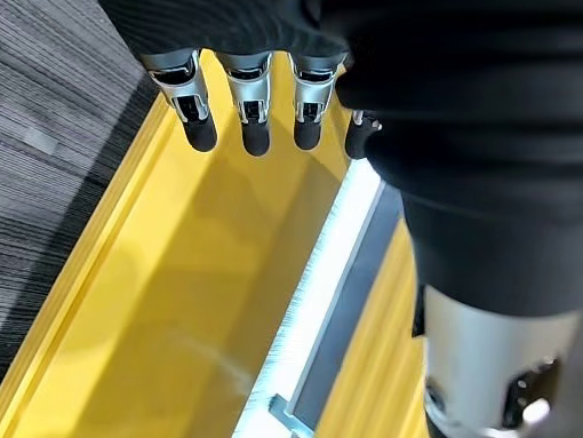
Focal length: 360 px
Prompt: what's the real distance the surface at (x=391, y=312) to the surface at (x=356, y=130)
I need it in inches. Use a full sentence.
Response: The straight-line distance between the surface at (x=391, y=312) and the surface at (x=356, y=130) is 4 inches.

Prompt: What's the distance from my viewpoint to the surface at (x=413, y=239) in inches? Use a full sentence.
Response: The surface at (x=413, y=239) lies at roughly 3 inches from the camera.

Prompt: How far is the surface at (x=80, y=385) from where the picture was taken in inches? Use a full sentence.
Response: In this image, the depth of the surface at (x=80, y=385) is roughly 15 inches.

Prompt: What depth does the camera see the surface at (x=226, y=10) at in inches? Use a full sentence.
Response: Along the camera's viewing axis, the surface at (x=226, y=10) is 3 inches out.

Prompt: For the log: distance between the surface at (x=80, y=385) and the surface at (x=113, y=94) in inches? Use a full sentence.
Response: A string stretched from the surface at (x=80, y=385) to the surface at (x=113, y=94) would measure 15 inches.

